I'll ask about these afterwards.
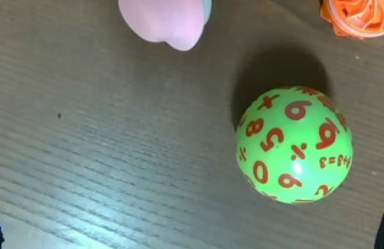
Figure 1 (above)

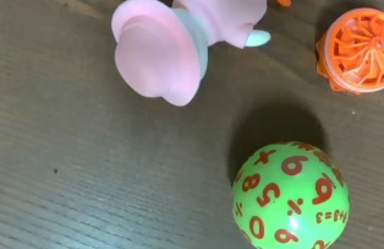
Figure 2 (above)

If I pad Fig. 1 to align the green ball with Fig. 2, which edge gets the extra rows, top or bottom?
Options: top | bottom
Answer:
top
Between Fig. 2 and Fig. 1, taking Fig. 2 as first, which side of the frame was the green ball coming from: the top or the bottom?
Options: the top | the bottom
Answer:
the bottom
